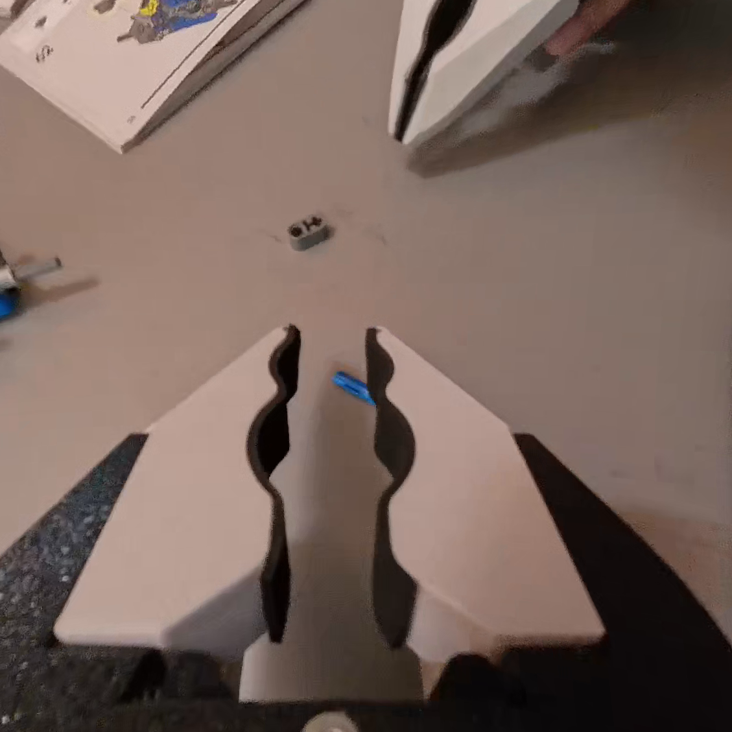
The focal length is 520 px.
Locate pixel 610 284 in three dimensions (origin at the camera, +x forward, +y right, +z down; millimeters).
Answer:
(191, 85, -28)

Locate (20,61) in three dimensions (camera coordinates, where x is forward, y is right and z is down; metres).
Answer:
(0.242, -0.163, -0.141)

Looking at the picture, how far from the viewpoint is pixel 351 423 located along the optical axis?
0.562ft

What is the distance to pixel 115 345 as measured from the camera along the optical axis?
0.604ft

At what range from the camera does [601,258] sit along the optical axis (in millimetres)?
195

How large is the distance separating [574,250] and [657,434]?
71mm

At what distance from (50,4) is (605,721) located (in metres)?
0.338

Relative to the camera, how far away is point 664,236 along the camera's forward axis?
198 millimetres

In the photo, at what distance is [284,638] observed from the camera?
0.477 ft

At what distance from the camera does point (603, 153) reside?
214 millimetres

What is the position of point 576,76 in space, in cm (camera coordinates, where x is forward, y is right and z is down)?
(23.2, 8.7, -12.1)

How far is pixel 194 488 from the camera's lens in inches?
3.21

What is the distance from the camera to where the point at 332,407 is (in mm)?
174

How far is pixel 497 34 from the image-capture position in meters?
0.168
